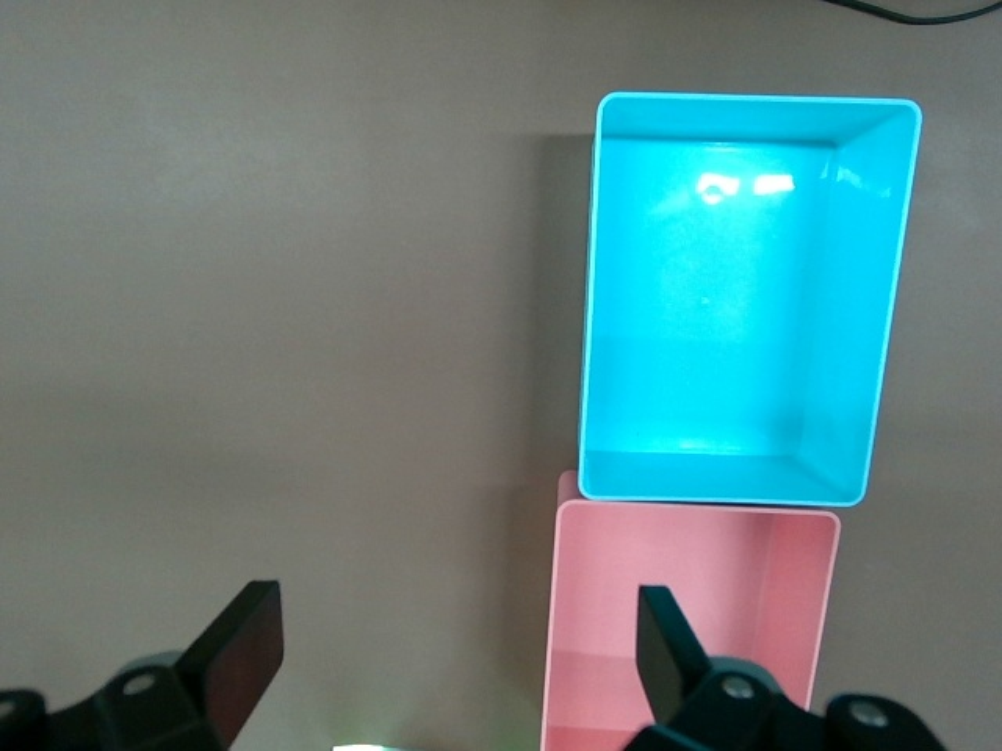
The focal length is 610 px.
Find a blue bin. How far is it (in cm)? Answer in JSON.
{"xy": [749, 215], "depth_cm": 54.9}
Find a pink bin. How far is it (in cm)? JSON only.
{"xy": [746, 571], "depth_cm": 61.9}
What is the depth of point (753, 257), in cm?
55.8
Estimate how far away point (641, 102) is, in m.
0.449
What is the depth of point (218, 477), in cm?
61.5
